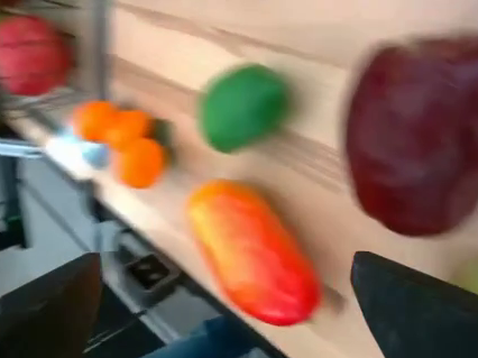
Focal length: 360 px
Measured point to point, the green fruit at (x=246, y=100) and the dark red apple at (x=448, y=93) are 4.0 inches apart.
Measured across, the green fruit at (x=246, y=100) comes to 2.2 inches.
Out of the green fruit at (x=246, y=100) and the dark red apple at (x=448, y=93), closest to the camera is the dark red apple.
